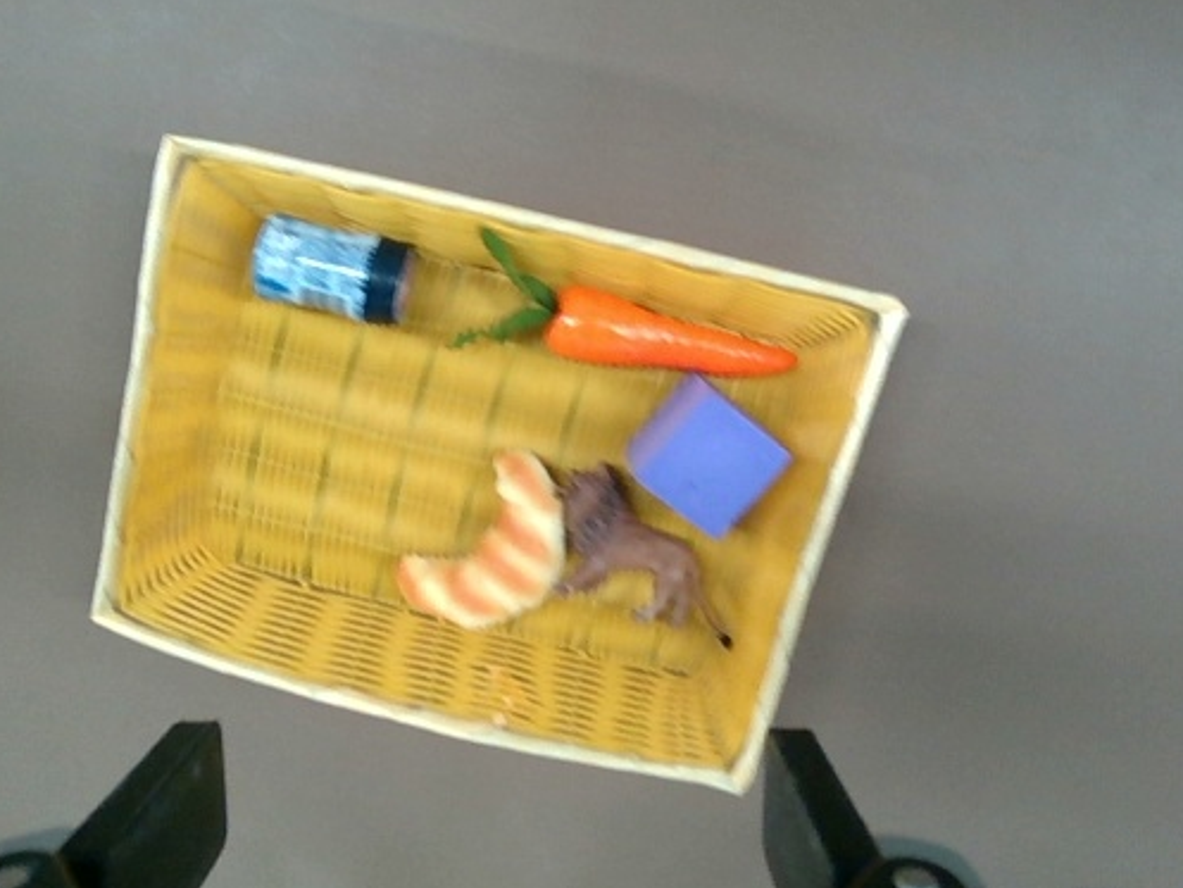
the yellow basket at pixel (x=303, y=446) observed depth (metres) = 0.56
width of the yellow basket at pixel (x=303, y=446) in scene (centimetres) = 39
